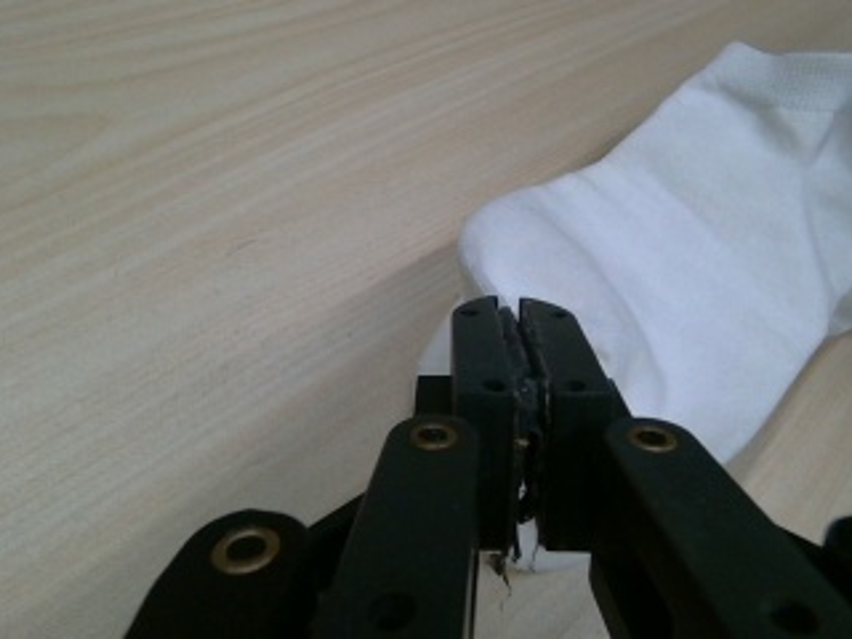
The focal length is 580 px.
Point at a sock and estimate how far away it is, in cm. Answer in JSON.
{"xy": [712, 246], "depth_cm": 16.4}
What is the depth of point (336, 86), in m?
0.200
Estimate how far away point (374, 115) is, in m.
0.198
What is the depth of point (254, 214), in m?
0.167
